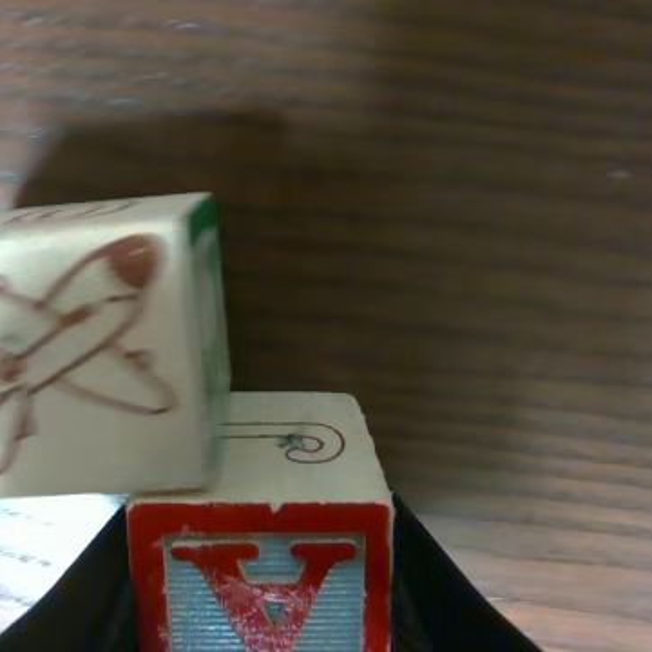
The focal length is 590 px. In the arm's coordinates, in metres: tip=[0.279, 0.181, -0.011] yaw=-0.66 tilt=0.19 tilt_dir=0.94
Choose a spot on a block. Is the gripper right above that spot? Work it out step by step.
Block: at (261, 551)
Going straight down, the gripper lands at: (252, 539)
Gap right in the image ~ 0.001 m
Gap up in the image ~ 0.015 m (measured parallel to the ground, though from here the point appears below the landing spot)
Image right, in the arm's axes = (cos(yaw), sin(yaw)) = (cos(-0.66), sin(-0.66)) = (0.790, -0.613)
Image up, in the arm's axes = (-sin(yaw), cos(yaw)) = (0.613, 0.790)
Move = gap right * image right + gap up * image up = 0.001 * (0.790, -0.613) + 0.015 * (0.613, 0.790) = (0.010, 0.011) m
New position = tip + move = (0.279, 0.181) + (0.010, 0.011) = (0.289, 0.192) m
Distance to move = sqrt(0.010**2 + 0.011**2) = 0.015 m
Lined up (within 0.02 m)? 0.015 < 0.02, so yes
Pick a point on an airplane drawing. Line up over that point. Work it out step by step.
Airplane drawing: at (47, 335)
Going straight down, the gripper lands at: (252, 539)
Gap right in the image ~ -0.020 m
Gap up in the image ~ 0.041 m
Image right, in the arm's axes = (cos(yaw), sin(yaw)) = (cos(-0.66), sin(-0.66)) = (0.790, -0.613)
Image up, in the arm's axes = (-sin(yaw), cos(yaw)) = (0.613, 0.790)
Move = gap right * image right + gap up * image up = -0.020 * (0.790, -0.613) + 0.041 * (0.613, 0.790) = (0.009, 0.045) m
New position = tip + move = (0.279, 0.181) + (0.009, 0.045) = (0.288, 0.226) m
Distance to move = sqrt(0.009**2 + 0.045**2) = 0.046 m
Lined up before the move (within 0.02 m)? 0.046 >= 0.02, so no
